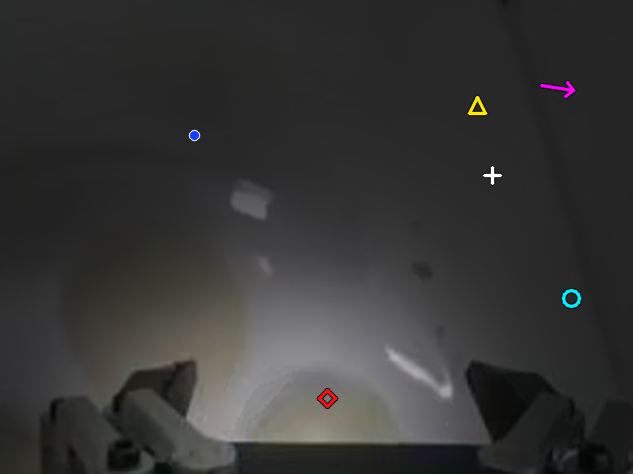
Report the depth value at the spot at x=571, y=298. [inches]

18.1

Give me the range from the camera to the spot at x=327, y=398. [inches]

14.1

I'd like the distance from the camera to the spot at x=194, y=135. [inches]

14.4

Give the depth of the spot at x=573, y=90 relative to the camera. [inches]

20.6

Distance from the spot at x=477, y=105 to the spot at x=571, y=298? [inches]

5.5

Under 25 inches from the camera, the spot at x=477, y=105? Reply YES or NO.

YES

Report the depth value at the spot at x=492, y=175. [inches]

18.3

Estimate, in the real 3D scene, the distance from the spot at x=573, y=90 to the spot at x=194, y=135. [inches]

11.9

